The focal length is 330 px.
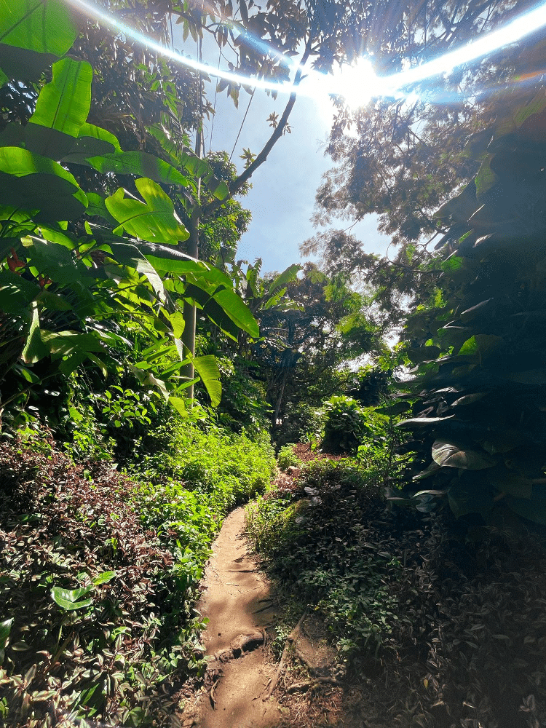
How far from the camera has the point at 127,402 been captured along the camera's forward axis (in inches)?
132

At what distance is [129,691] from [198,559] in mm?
834

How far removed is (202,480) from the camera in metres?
3.58

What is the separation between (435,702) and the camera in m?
1.54

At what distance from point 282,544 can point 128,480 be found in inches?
60.6

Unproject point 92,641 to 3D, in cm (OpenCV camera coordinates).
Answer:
(-78, 121, 144)

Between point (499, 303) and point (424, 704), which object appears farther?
point (499, 303)

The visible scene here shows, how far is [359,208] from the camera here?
8305mm

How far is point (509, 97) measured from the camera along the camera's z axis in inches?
80.9

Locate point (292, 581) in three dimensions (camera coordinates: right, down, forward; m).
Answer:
(0.16, 1.78, 2.72)

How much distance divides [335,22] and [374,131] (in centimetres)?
298

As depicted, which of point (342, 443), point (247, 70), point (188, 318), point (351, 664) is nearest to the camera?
point (351, 664)

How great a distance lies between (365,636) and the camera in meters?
1.88

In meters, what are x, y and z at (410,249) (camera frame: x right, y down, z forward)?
(2.96, -2.47, 7.15)

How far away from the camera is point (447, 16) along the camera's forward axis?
16.0ft

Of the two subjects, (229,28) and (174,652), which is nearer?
(174,652)

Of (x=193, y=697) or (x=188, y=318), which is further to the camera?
(x=188, y=318)

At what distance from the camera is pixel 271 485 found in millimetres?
5004

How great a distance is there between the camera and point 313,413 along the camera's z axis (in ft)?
40.2

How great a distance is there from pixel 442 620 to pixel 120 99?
6.76 metres

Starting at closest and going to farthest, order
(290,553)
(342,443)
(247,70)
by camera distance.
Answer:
(290,553), (247,70), (342,443)

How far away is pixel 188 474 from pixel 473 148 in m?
3.67

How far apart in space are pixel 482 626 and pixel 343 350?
569 inches
